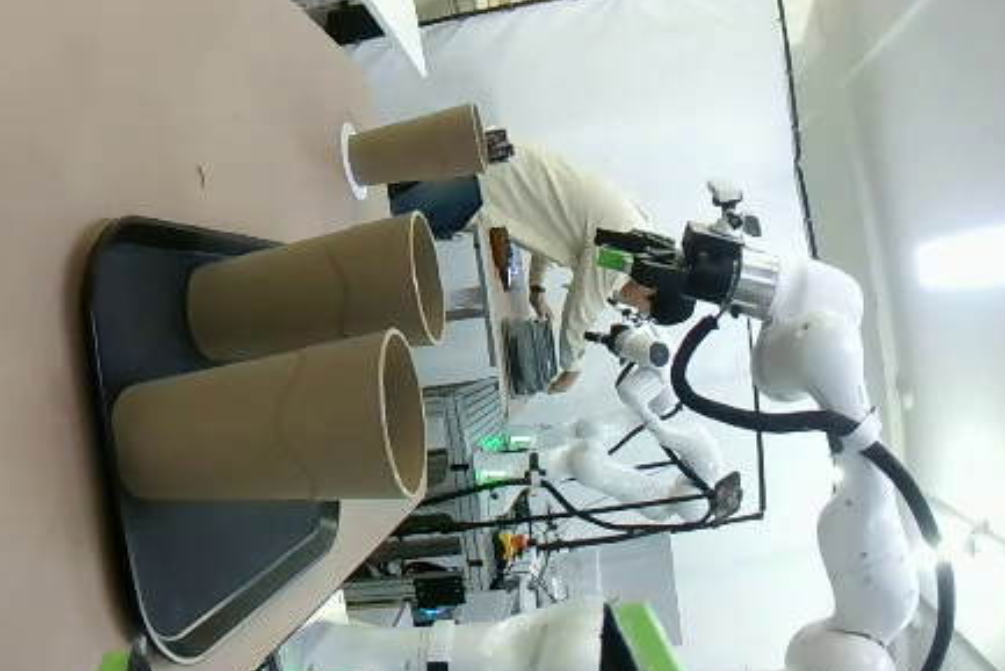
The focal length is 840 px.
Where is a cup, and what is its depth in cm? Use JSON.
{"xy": [319, 421], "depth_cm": 38.4}
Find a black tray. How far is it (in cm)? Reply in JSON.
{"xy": [200, 560], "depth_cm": 50.9}
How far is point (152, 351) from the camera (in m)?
0.49
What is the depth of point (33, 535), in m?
0.36
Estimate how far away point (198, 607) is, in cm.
49.6
